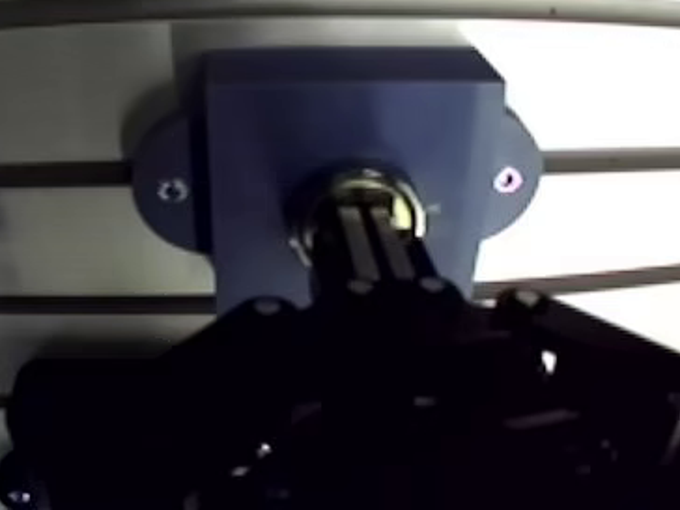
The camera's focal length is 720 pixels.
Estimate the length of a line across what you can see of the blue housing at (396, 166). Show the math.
Actual size ≈ 11.7 cm
Edge pixels: (133, 188), (539, 155)
Size in pixels = √((539 - 133)² + (188 - 155)²) = 407 px
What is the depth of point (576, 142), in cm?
20.4
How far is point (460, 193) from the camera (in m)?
0.183
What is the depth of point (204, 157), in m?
0.192
